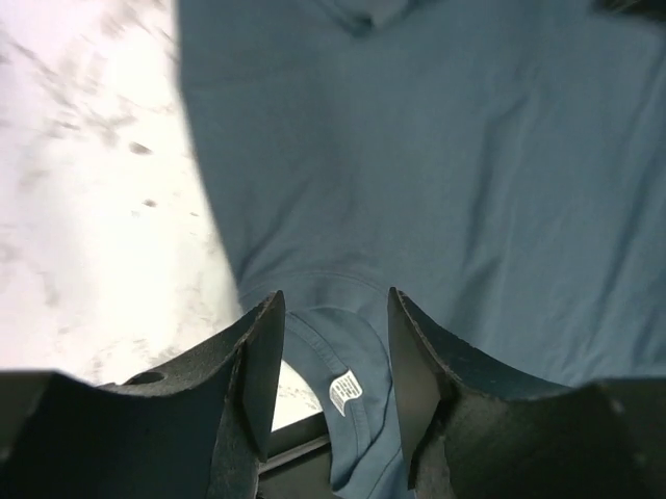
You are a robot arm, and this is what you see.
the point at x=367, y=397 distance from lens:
32.3 cm
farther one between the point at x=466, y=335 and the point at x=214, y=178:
The point at x=466, y=335
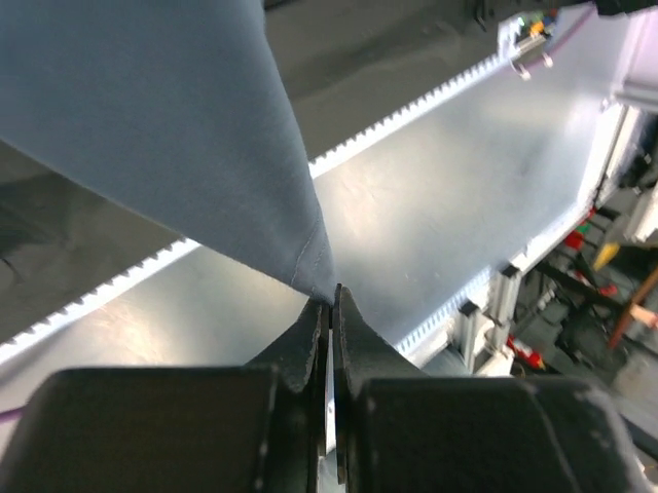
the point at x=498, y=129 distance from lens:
48.4 cm
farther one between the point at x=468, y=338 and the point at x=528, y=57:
The point at x=468, y=338
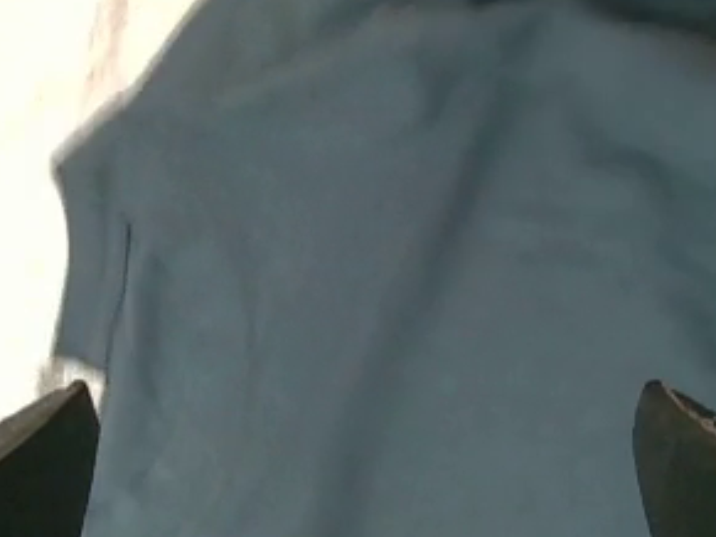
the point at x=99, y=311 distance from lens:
39.0 cm
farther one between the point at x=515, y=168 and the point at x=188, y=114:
The point at x=188, y=114
